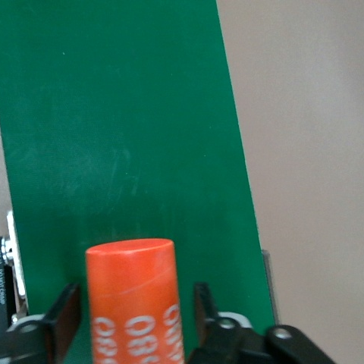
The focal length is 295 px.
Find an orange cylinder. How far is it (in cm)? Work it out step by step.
Pixel: (132, 291)
Endpoints: (90, 306), (179, 300)
Apparent span = √((179 − 90)² + (306 − 300)²) = 89 px
Physical span ≈ 4.2 cm
Depth = focal length × physical span ÷ apparent span = 295 × 4.2 ÷ 89 = 13.9 cm
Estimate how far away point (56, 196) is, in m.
0.17
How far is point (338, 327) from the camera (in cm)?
29.2
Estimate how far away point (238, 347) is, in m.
0.10
